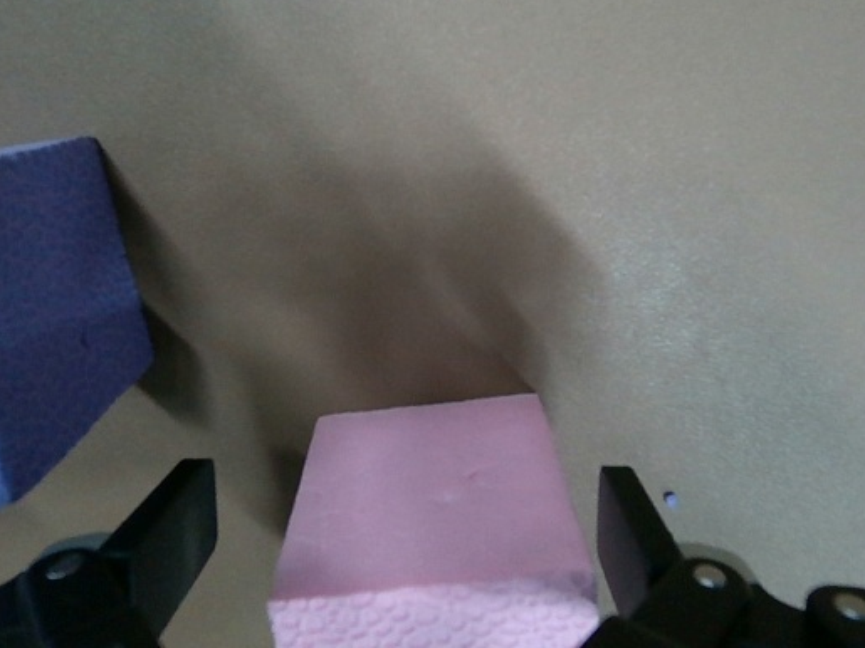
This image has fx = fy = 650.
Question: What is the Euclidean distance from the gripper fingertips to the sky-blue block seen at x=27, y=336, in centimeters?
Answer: roughly 9.3 centimeters

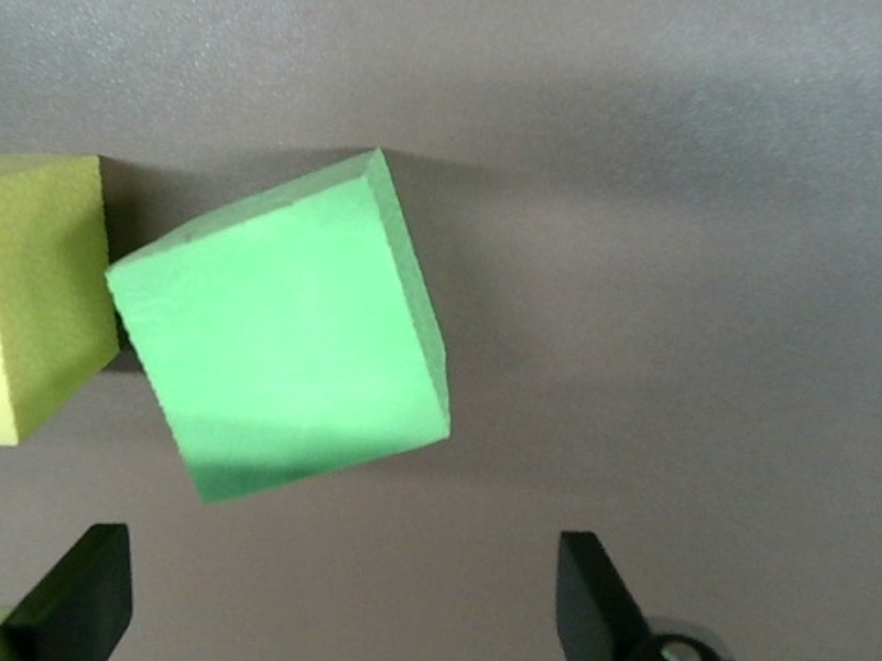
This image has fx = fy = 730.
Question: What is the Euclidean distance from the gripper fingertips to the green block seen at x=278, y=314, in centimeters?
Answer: roughly 6.0 centimeters

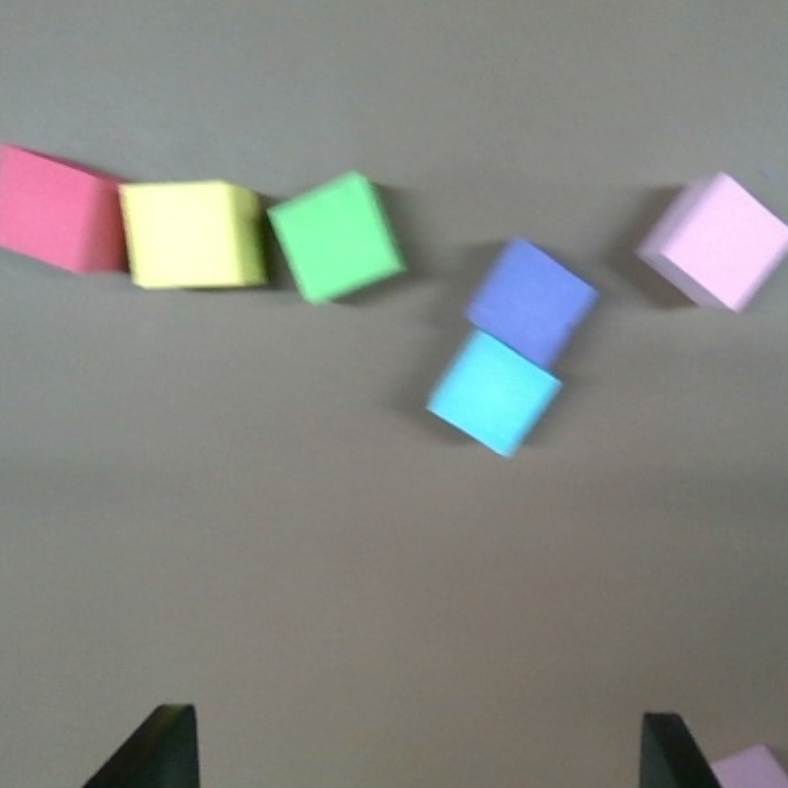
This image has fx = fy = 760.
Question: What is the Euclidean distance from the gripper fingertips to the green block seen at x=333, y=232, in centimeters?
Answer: roughly 36.3 centimeters

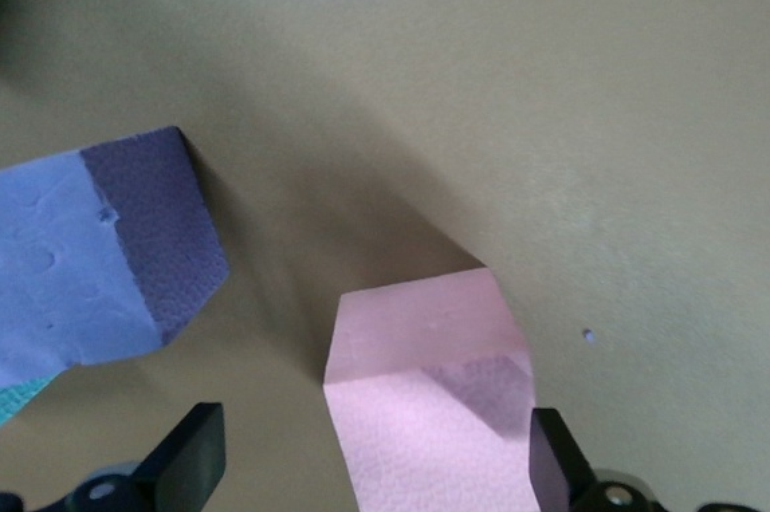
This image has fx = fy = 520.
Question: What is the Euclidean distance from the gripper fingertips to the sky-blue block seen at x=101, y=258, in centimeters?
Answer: roughly 9.6 centimeters

